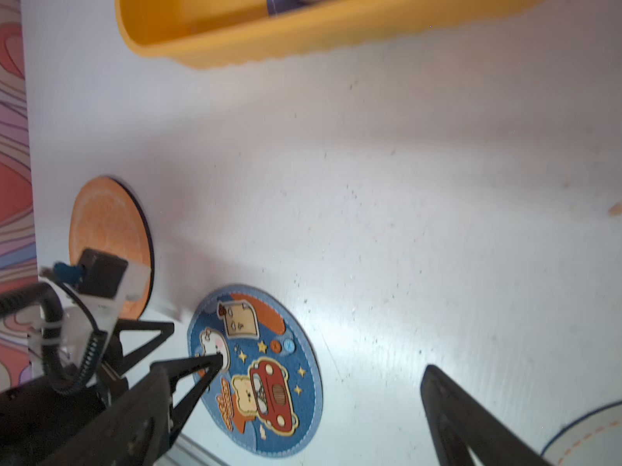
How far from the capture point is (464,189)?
195 millimetres

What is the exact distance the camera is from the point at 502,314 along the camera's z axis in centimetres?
19.1

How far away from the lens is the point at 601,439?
0.173 meters

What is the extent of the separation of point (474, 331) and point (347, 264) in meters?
0.104

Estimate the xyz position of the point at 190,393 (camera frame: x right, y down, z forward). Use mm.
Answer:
(-112, 139, 239)

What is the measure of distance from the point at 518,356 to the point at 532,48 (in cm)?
19.2

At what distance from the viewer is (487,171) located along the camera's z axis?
18.9 centimetres

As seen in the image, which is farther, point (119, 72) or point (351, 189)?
point (119, 72)

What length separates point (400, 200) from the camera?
214 millimetres

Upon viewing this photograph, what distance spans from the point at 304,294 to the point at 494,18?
0.795 ft

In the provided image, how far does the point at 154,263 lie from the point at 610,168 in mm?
440

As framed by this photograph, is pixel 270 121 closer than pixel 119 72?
Yes

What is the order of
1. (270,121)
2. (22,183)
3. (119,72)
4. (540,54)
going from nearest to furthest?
(540,54)
(270,121)
(119,72)
(22,183)

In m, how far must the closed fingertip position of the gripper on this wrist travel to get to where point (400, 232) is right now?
0.151

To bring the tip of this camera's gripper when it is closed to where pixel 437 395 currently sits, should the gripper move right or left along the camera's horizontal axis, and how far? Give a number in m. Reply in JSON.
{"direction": "right", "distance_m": 0.045}

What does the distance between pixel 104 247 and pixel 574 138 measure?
533 millimetres

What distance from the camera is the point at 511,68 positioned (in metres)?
0.180

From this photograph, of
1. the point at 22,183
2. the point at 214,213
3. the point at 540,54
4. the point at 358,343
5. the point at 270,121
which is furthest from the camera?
the point at 22,183

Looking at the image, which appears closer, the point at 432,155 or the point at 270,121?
the point at 432,155

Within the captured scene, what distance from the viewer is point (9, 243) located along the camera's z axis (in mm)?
498

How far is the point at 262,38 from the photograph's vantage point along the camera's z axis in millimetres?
176

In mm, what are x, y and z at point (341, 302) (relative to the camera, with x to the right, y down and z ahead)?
(27, 59, 240)

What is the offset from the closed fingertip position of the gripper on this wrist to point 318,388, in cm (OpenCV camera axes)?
(1.0, 9.0, 16.0)

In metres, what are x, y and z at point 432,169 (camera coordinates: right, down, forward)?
(0.092, -0.045, 0.203)

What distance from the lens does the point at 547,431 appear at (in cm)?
18.4

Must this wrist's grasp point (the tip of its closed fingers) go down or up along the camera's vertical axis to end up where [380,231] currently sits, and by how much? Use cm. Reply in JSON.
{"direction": "up", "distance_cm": 5.2}

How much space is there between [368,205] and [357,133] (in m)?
0.058
